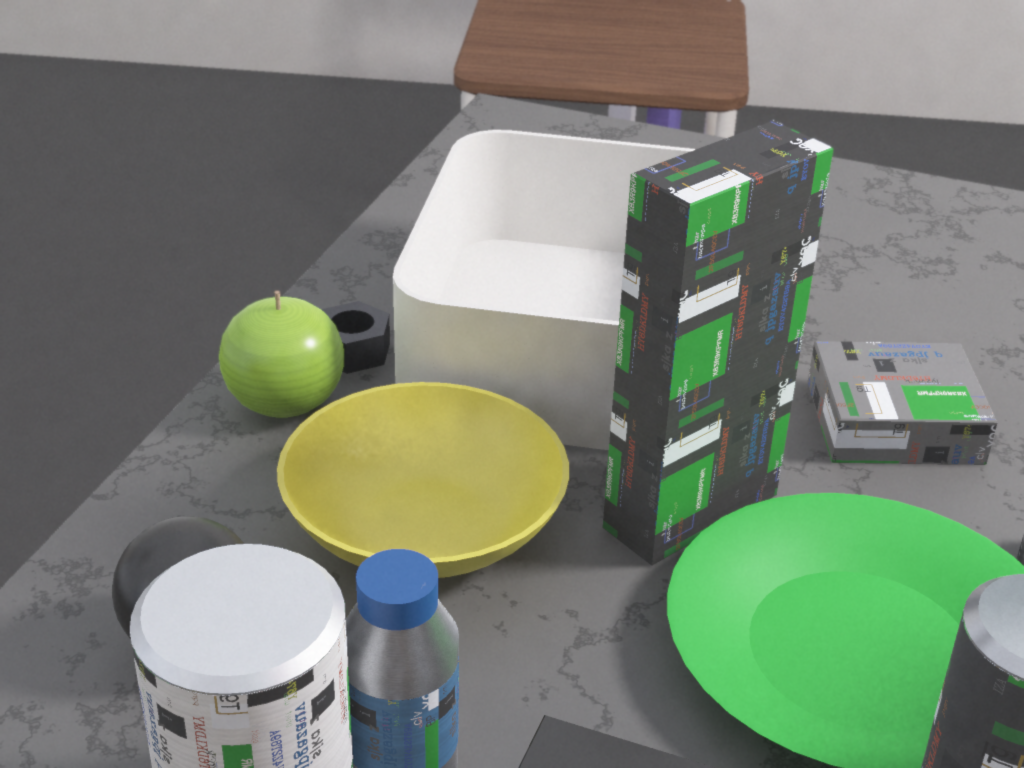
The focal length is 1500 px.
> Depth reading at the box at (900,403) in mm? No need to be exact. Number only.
775
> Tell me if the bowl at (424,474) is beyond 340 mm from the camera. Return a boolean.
True
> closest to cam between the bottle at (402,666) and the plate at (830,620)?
bottle
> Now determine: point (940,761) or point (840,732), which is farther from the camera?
point (840,732)
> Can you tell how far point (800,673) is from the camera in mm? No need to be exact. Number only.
650
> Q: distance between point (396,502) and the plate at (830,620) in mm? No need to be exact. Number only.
214
